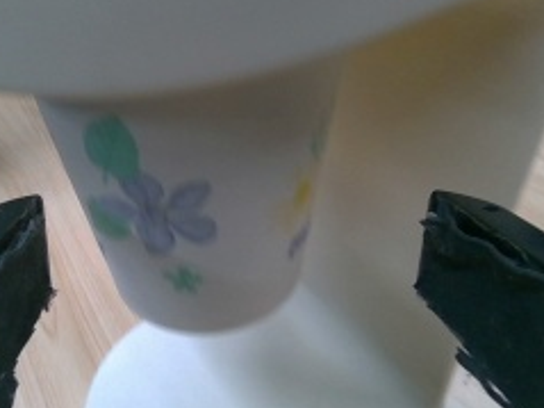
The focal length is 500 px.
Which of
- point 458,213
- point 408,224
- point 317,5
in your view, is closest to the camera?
point 317,5

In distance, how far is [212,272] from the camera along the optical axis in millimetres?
104

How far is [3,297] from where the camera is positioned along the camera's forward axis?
0.07 meters

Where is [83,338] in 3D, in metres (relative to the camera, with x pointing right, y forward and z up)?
(-0.090, 0.227, -0.064)

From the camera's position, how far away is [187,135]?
8.0 centimetres

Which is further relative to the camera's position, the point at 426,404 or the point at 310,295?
the point at 310,295

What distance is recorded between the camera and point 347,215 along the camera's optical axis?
0.557 ft

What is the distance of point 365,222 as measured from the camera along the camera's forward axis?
0.537 ft

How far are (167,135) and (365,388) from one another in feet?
0.49

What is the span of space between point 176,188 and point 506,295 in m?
0.05

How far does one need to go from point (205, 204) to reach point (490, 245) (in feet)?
0.15

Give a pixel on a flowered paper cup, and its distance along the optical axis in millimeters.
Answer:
(196, 219), 93 millimeters

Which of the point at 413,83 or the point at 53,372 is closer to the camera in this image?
the point at 413,83

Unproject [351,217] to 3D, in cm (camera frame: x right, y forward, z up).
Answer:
(2.5, 16.9, -0.4)

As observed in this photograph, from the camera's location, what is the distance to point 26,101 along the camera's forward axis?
15.82 inches

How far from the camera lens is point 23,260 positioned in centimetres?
7.8

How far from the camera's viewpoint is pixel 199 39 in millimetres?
54

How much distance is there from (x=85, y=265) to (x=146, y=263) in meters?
0.18
